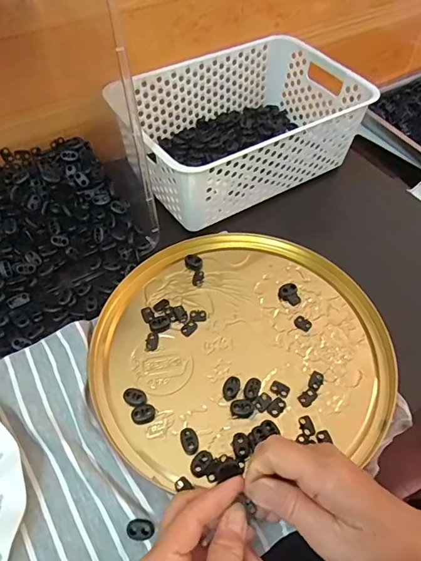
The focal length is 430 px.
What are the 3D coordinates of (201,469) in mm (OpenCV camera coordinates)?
(-8, 162, 371)

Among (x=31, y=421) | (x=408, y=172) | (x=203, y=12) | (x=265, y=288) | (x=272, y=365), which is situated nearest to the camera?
(x=31, y=421)

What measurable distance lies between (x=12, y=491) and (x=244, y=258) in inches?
12.89

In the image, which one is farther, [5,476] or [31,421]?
[31,421]

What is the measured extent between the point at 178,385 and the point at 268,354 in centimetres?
9.6

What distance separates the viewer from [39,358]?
431mm

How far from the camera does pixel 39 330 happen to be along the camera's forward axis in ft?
1.487

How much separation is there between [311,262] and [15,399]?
0.346 metres

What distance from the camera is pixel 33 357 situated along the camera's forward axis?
432 mm

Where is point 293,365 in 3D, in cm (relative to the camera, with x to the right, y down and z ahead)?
(8.4, 8.6, 43.5)

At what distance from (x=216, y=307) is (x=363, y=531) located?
0.854 ft

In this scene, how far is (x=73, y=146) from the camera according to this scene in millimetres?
534

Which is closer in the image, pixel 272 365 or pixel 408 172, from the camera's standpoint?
pixel 272 365

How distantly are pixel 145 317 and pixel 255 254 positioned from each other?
15.2 cm

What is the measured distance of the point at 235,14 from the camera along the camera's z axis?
588 millimetres

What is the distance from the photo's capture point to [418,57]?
3.222 feet

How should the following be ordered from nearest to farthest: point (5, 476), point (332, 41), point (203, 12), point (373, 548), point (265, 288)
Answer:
point (373, 548) → point (5, 476) → point (265, 288) → point (203, 12) → point (332, 41)

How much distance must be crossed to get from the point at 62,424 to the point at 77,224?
9.16 inches

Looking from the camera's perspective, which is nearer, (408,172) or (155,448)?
(155,448)

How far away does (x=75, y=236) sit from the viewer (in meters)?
0.510

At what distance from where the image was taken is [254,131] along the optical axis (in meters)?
0.652

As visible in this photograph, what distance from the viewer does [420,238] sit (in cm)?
61.1

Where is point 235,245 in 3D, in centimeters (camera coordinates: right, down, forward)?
(3.1, -4.2, 52.3)
